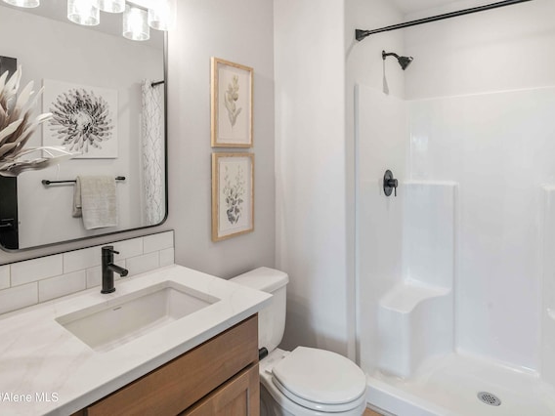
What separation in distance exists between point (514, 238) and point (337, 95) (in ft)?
4.67

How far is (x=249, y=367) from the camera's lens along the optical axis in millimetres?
1167

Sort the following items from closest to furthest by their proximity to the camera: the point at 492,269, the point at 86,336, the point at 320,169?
the point at 86,336 → the point at 320,169 → the point at 492,269

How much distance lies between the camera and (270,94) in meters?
2.04

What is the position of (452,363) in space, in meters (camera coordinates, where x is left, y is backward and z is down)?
(-1.11, -2.31, 0.99)

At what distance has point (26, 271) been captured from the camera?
43.9 inches

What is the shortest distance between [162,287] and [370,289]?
3.98 ft

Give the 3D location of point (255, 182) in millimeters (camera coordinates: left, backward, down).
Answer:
(121, -1980, -142)

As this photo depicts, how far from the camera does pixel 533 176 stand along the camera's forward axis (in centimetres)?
214

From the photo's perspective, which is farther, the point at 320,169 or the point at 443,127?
the point at 443,127

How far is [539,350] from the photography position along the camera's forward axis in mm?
2137

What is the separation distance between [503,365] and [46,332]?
2480 millimetres

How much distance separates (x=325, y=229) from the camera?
6.29ft

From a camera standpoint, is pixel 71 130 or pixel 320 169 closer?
pixel 71 130

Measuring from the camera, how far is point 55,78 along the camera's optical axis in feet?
3.78

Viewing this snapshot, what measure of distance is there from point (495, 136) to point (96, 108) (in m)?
2.22

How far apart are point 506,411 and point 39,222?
233 cm

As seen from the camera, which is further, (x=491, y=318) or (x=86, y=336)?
(x=491, y=318)

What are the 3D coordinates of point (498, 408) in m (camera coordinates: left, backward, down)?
(-1.17, -1.92, 1.06)

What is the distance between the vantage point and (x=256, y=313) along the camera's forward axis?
3.91 ft

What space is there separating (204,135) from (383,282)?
1.40 metres

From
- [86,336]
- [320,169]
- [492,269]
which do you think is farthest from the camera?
[492,269]

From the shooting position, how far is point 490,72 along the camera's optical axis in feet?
7.51
